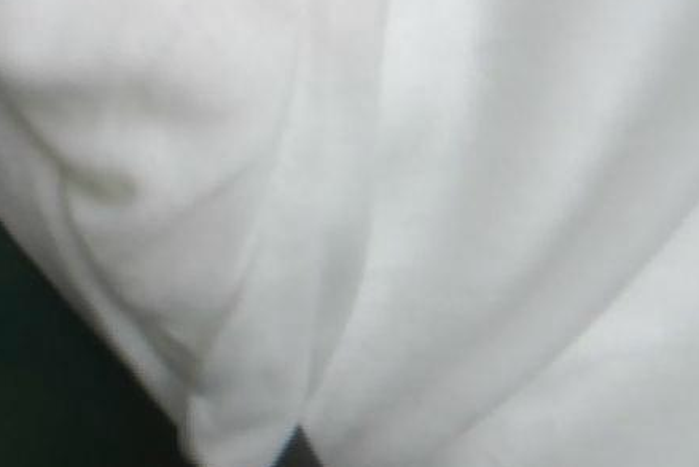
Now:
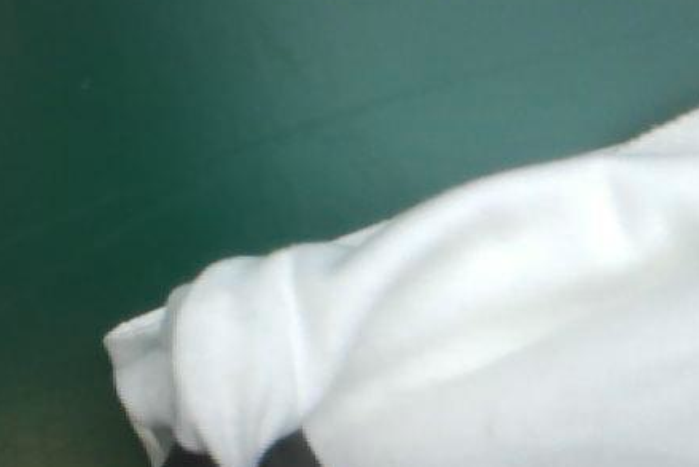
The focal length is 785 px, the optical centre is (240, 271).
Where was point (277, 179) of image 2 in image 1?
out of view
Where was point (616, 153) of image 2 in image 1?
out of view
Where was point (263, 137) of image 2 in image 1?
out of view
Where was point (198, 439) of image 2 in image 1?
moved
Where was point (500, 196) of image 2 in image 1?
out of view
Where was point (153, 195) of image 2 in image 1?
out of view
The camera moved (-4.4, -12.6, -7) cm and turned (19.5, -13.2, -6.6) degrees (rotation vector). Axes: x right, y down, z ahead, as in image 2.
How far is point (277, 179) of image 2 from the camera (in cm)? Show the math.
Same point in image 1: out of view, so can't triangulate
Estimated depth ≈ 16.9 cm
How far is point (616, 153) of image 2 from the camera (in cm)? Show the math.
Same point in image 1: out of view, so can't triangulate
Estimated depth ≈ 15.5 cm
